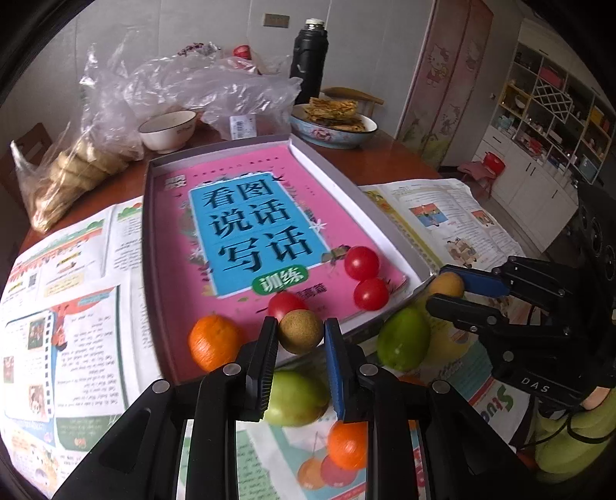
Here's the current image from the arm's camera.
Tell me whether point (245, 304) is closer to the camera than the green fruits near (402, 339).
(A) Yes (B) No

B

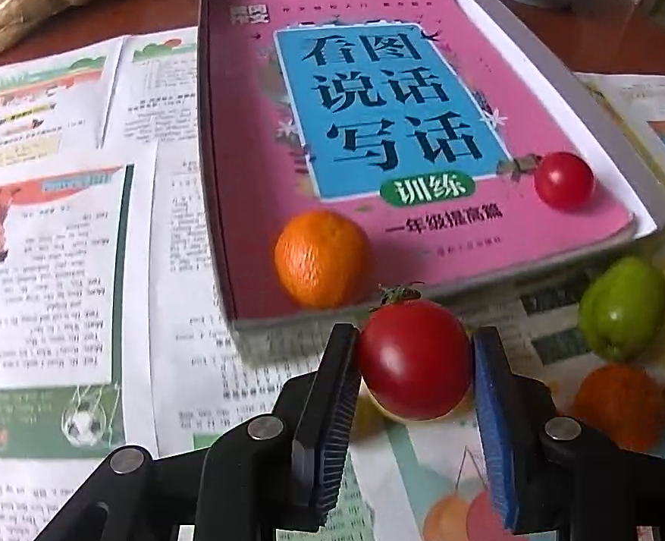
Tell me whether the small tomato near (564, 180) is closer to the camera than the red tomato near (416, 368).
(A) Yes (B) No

B

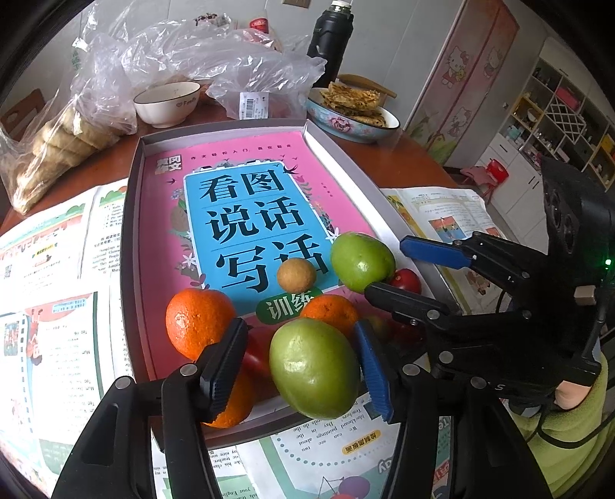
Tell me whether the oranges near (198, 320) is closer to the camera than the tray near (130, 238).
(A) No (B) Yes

B

